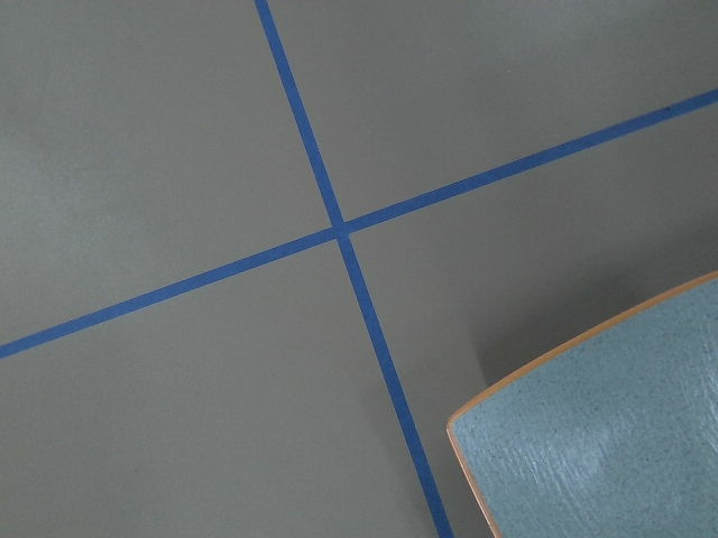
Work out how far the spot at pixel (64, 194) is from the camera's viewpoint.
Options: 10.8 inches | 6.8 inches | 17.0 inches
17.0 inches

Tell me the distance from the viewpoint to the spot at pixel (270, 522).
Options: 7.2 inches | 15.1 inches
15.1 inches

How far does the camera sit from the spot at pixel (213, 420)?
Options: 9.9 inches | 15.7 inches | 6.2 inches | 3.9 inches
15.7 inches

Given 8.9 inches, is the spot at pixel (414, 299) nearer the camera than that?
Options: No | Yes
No

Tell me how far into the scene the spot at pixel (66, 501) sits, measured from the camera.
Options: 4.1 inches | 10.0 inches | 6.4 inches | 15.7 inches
15.7 inches

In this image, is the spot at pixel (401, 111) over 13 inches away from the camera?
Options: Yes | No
Yes

